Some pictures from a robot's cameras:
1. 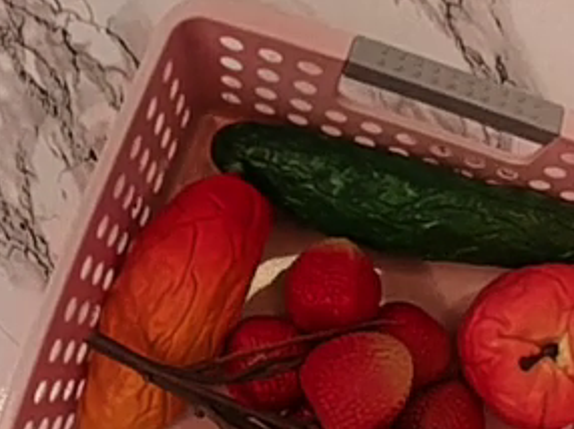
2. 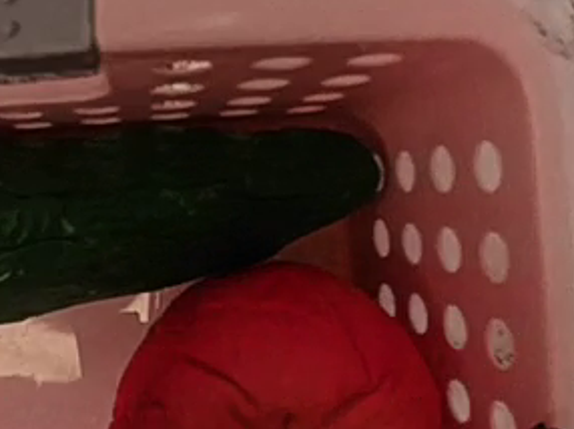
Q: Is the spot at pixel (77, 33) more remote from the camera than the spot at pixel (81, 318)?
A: nope
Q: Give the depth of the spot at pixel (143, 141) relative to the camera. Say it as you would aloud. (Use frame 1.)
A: two hundred thirty-eight millimetres
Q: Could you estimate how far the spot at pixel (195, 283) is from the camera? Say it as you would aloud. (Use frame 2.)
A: one hundred thirty-one millimetres
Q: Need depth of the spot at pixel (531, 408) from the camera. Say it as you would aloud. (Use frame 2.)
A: one hundred five millimetres
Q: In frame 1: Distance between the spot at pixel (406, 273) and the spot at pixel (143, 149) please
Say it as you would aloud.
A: one hundred twenty-three millimetres
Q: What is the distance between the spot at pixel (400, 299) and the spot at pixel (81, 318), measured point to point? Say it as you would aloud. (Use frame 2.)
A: seventy-five millimetres
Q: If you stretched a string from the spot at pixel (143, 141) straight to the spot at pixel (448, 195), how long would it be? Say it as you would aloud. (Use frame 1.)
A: one hundred sixteen millimetres
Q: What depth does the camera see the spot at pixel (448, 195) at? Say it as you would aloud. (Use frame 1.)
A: two hundred sixty millimetres
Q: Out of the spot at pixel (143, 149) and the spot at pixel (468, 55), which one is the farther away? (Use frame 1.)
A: the spot at pixel (468, 55)
